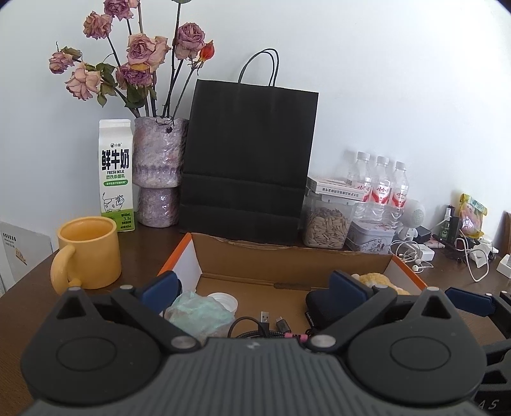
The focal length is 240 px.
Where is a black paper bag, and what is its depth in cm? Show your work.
Location: (249, 142)
Edges: (187, 134), (310, 153)
Size in the image = √((310 - 187)² + (153 - 134)²) = 124 px
Physical size ≈ 24.8 cm
Depth = focal length · physical size / size in the image = 240 · 24.8 / 124 = 48.0 cm
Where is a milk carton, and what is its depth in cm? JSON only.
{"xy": [116, 136], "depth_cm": 39.2}
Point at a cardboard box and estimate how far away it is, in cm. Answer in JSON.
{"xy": [272, 279], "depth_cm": 35.3}
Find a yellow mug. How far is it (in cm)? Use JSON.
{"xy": [87, 260], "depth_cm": 25.2}
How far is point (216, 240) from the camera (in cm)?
33.5
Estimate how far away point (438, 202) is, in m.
0.616
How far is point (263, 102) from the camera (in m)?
0.439
